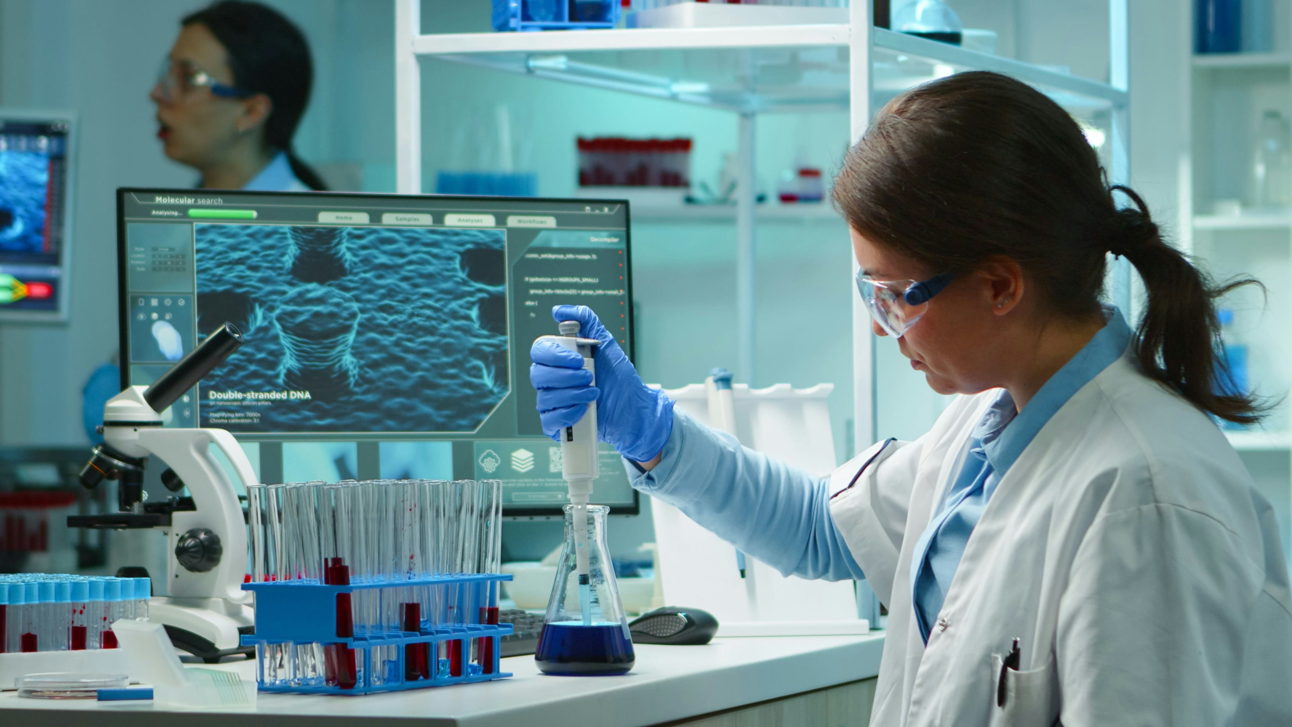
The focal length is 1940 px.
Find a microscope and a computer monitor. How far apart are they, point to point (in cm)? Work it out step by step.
Microscope: pixel (178, 518), depth ~ 183.3 cm
Computer monitor: pixel (372, 325), depth ~ 202.2 cm
Gap across the image ~ 24.3 cm
Depth gap = 202.2 - 183.3 = 18.9 cm
Distance = sqrt(gap across the image**2 + depth gap**2) = sqrt(24.3**2 + 18.9**2) = 30.8 cm
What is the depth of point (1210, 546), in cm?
148.9
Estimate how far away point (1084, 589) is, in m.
1.498
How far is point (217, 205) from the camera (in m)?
2.006
